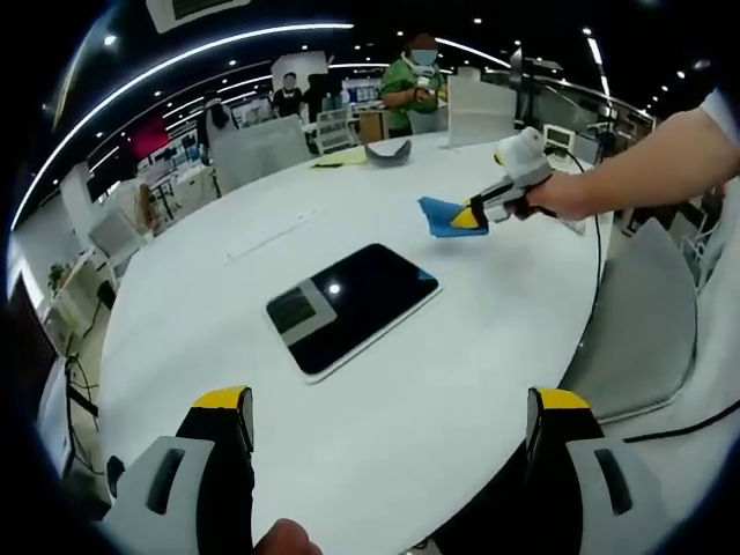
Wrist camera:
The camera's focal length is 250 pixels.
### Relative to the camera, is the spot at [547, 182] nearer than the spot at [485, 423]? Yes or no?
No.

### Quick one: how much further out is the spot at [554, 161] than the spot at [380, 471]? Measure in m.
Roughly 0.751 meters farther from the camera.

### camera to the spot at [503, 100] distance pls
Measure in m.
1.024 meters or so.

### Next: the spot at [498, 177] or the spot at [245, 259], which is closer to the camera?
The nearer one is the spot at [245, 259].

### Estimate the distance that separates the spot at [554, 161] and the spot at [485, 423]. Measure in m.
They're about 1.335 meters apart.

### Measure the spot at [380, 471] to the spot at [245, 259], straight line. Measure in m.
Roughly 0.466 meters in a straight line.

